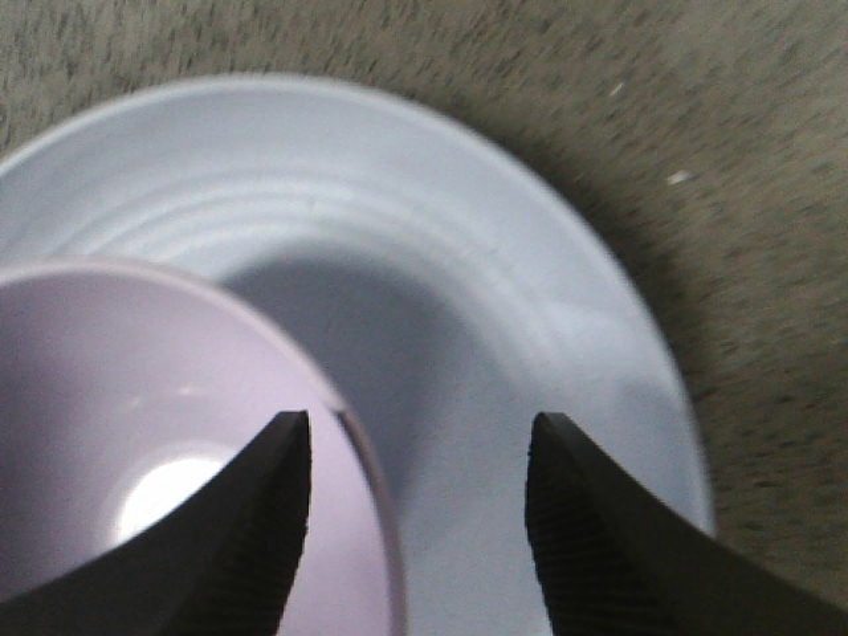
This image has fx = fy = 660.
In the pointing direction, the distance still to close between the jaws and the small glossy lavender-purple bowl is 5.5 cm.
The lateral shift required before the jaws line up with the small glossy lavender-purple bowl is 7.4 cm to the left.
